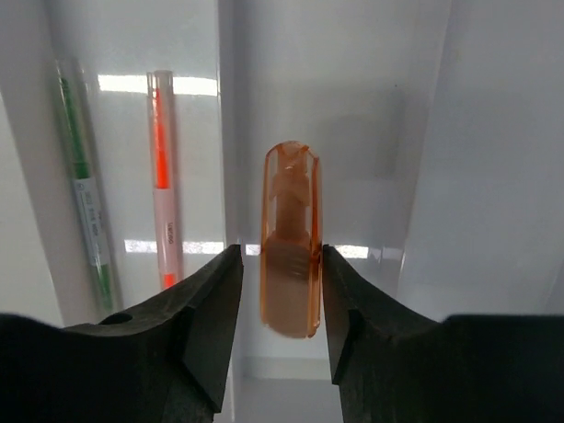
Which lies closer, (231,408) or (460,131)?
(460,131)

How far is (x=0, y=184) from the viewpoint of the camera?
0.186 metres

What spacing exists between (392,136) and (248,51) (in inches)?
3.00

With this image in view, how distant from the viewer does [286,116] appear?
167mm

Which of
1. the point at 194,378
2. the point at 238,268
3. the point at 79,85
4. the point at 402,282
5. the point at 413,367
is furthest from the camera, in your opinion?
the point at 402,282

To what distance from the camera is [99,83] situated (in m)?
0.164

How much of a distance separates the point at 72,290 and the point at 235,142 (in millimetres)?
111

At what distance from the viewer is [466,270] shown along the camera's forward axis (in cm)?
19.9

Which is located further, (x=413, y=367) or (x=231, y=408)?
(x=231, y=408)

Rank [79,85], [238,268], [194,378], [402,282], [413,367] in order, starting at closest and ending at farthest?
[413,367] < [194,378] < [238,268] < [79,85] < [402,282]

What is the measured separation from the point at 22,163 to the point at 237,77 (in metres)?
0.095

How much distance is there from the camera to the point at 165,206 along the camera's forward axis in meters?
0.186

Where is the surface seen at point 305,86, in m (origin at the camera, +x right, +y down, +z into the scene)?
(0.011, -0.056, 0.161)

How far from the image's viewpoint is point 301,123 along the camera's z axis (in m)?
0.168

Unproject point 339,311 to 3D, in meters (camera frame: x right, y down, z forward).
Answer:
(0.013, 0.023, 0.082)

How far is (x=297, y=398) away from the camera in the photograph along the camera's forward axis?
0.717 ft

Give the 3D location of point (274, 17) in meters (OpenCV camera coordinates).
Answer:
(-0.003, -0.082, 0.150)

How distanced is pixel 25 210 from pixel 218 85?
0.123 m

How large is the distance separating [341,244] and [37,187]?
14.5cm

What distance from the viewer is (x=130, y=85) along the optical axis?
0.537 ft

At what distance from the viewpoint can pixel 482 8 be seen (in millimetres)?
145

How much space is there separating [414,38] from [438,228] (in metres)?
0.095

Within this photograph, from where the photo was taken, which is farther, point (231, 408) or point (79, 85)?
point (231, 408)
